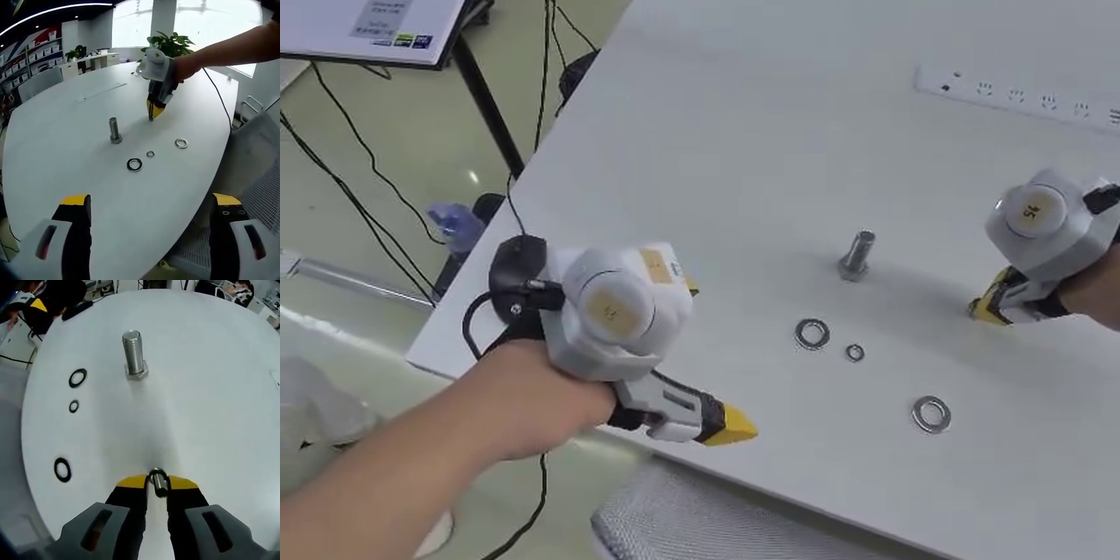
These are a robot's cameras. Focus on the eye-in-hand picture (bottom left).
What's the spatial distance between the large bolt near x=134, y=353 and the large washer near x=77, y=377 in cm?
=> Roughly 10.7 cm
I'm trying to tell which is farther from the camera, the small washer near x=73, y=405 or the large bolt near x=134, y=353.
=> The small washer
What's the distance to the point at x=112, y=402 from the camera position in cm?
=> Roughly 15.5 cm
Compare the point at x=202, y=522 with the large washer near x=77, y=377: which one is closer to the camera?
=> The point at x=202, y=522
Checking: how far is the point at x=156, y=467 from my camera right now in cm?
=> Roughly 13.2 cm
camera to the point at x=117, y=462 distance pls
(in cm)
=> Roughly 13.7 cm
